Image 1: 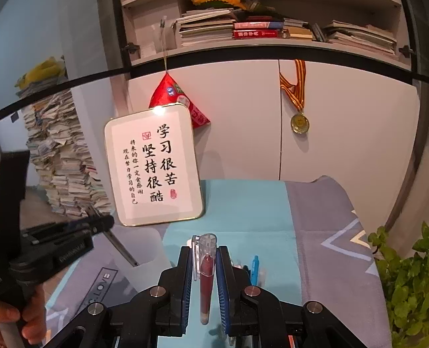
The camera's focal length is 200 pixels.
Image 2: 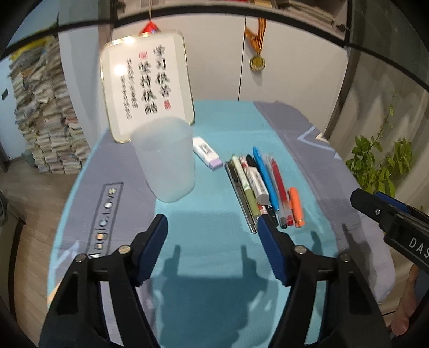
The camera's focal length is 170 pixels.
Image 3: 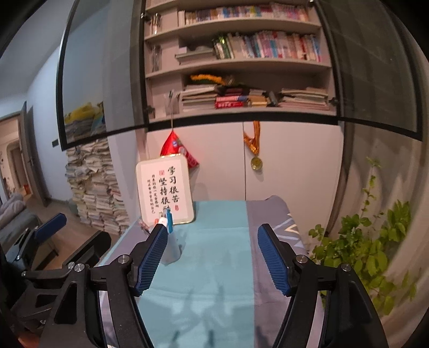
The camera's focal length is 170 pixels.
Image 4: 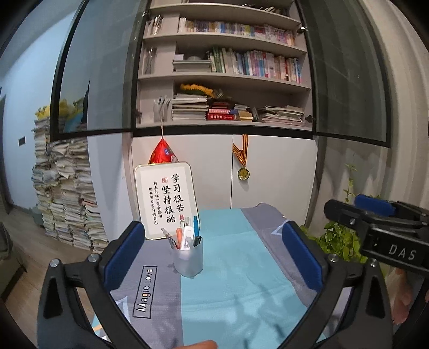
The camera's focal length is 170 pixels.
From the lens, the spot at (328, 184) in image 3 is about 74.4 cm away.
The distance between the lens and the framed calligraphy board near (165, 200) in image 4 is 50.7 cm.
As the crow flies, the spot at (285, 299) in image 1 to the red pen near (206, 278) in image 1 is 20.6 cm.
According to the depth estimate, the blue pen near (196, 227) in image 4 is 36.0 cm from the camera.
